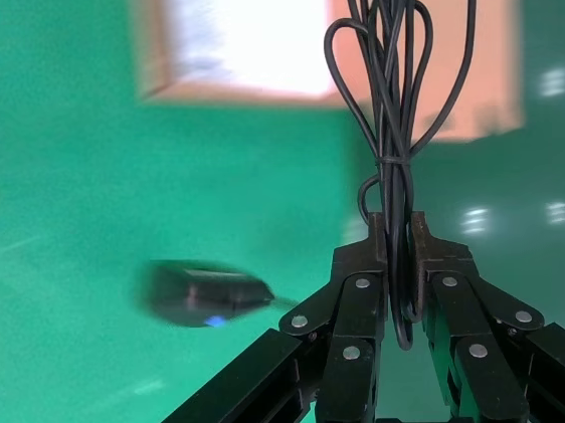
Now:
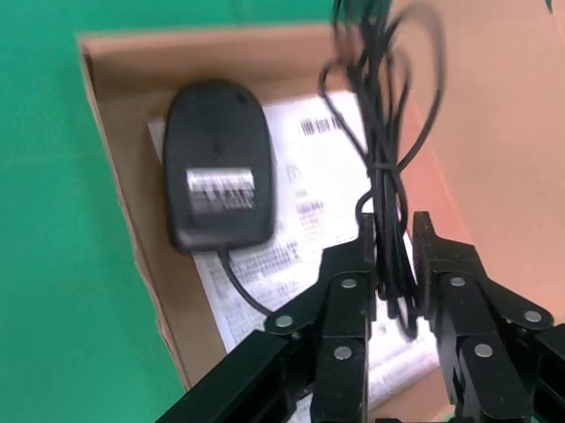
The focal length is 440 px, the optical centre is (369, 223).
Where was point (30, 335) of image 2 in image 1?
out of view
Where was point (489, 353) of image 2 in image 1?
on the gripper
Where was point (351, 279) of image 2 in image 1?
on the gripper
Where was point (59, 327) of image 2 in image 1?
out of view
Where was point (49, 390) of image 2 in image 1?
out of view
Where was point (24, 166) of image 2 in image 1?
out of view
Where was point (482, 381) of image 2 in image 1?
on the gripper
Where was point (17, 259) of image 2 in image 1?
out of view
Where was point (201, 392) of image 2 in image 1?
on the gripper
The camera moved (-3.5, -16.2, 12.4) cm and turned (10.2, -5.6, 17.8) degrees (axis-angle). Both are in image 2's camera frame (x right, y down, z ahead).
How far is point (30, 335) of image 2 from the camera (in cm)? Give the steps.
Match in image 1: out of view, so can't triangulate
Depth ≈ 22.1 cm
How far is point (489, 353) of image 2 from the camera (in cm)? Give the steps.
Match in image 1: it moves with the camera, so can't triangulate
Depth ≈ 8.6 cm
